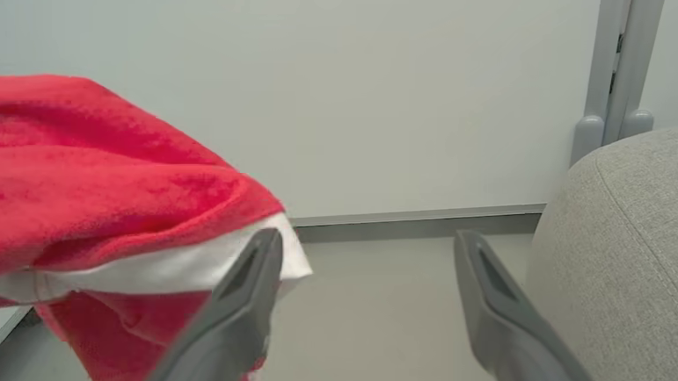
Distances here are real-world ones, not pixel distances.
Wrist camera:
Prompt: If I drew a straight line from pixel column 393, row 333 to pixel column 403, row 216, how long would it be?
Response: About 0.21 m

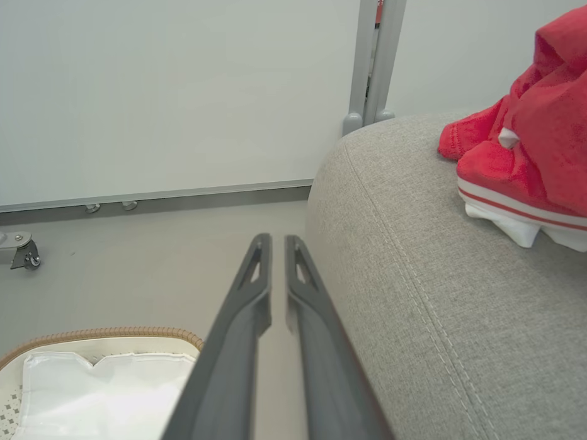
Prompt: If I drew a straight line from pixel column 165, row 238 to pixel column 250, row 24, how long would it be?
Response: About 0.48 m

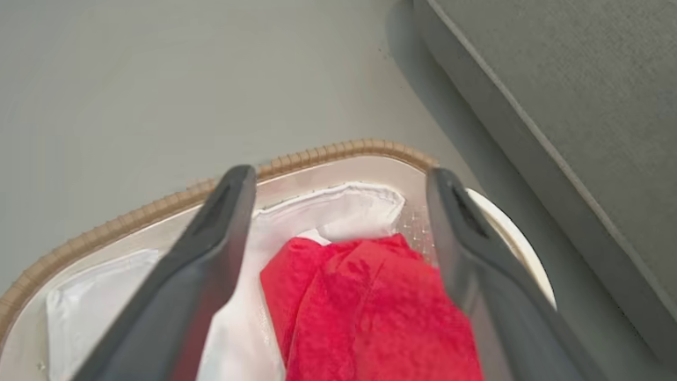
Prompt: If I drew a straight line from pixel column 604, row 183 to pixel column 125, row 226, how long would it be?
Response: About 0.35 m

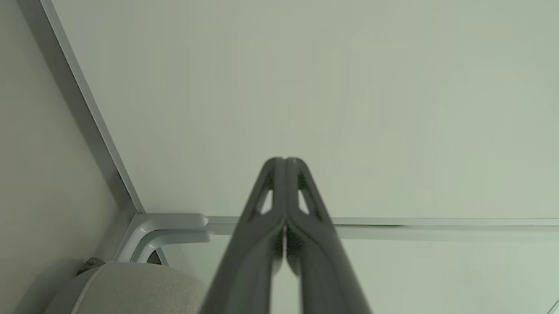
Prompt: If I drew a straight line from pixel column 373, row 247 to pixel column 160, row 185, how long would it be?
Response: About 0.54 m

